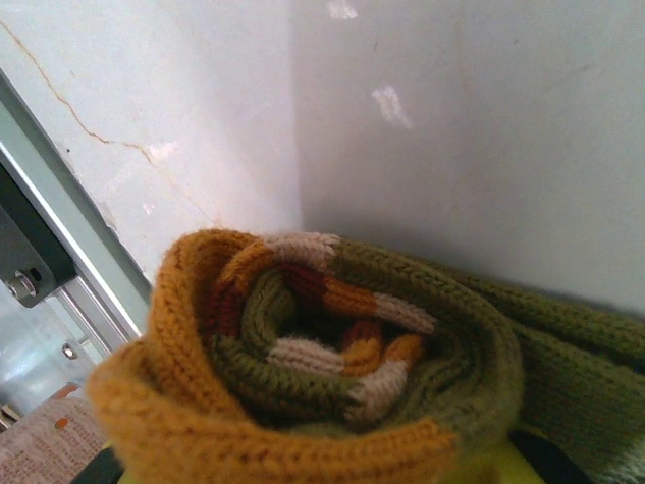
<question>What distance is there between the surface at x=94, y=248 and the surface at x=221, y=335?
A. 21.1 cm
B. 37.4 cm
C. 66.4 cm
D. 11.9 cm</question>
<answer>D</answer>
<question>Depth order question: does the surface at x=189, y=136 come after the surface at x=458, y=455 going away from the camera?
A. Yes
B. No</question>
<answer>A</answer>
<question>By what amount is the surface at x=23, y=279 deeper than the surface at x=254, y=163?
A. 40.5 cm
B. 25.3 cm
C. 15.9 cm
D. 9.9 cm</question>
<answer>D</answer>
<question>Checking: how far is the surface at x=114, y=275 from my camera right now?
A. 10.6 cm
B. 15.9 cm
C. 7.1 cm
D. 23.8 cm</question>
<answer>B</answer>
